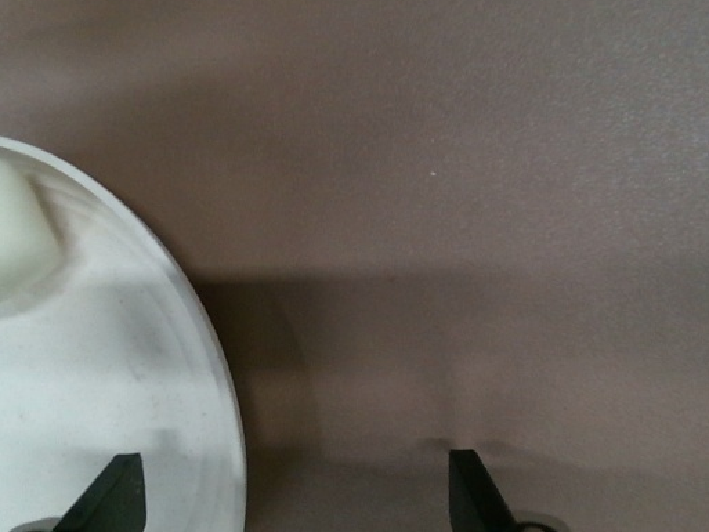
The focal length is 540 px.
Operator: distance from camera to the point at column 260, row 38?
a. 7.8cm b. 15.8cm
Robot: b
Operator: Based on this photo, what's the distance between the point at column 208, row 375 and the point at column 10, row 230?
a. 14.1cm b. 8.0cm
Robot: b
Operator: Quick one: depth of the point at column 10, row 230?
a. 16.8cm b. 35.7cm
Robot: a
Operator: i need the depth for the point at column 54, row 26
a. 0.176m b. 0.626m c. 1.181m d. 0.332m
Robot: a
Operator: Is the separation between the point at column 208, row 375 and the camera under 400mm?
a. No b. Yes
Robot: b
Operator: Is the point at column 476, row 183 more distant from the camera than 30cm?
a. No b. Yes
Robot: a
